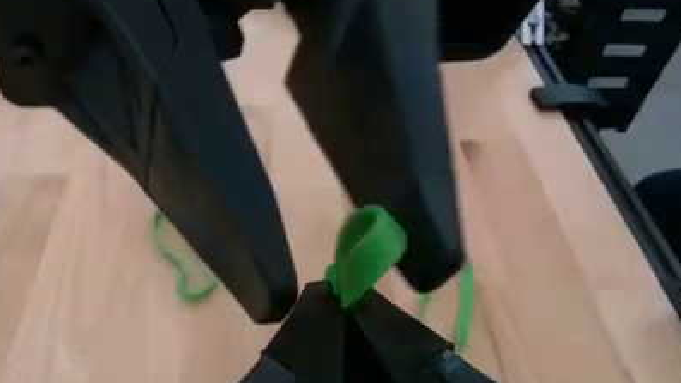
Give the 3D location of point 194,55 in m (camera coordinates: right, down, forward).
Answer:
(-0.022, -0.020, 0.083)

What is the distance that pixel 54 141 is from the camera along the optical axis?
39.3 cm

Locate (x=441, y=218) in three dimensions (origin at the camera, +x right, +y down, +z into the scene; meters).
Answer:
(0.016, 0.004, 0.089)

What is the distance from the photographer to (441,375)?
0.069m

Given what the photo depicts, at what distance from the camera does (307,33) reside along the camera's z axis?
0.429 ft

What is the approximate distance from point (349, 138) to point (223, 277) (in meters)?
0.041

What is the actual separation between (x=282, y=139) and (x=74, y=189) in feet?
0.494

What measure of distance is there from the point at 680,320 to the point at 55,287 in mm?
356

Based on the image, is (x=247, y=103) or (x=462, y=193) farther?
(x=247, y=103)

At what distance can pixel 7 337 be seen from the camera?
27.8 cm

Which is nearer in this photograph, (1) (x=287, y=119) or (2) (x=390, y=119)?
(2) (x=390, y=119)

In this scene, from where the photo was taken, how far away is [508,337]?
30.9 centimetres

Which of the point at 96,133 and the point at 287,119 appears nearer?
the point at 96,133

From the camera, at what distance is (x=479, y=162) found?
41.2 cm

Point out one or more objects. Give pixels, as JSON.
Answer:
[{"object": "green rubber band", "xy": [366, 249]}]

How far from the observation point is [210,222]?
83mm

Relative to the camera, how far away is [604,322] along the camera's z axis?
1.057 feet

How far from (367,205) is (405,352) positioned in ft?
0.119
